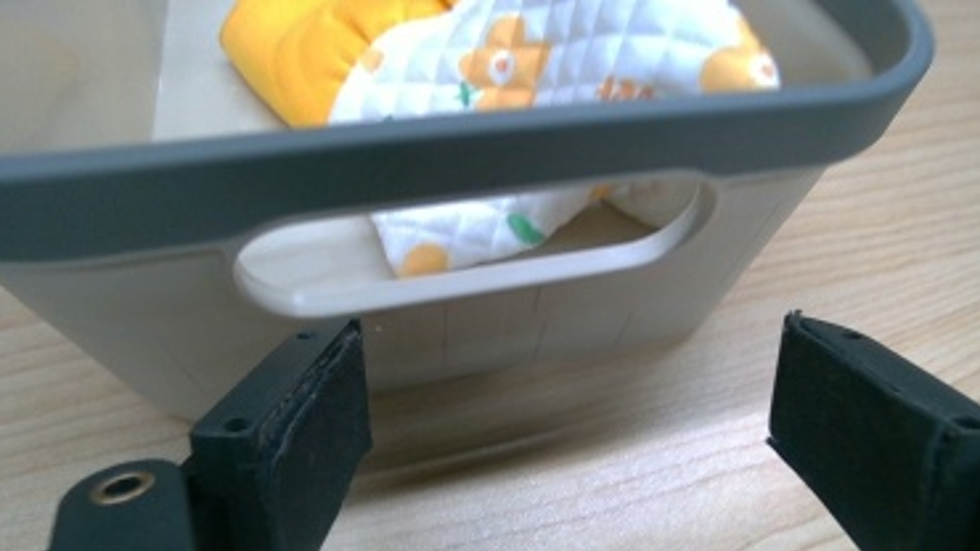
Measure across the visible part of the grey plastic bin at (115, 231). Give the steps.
Real span ≈ 14.9 cm
Edges: (11, 291), (874, 140)
Apparent span = √((874 - 11)² + (291 - 140)²) = 876 px
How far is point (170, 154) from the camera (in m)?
0.07
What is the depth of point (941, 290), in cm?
19.8
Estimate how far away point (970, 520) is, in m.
0.07
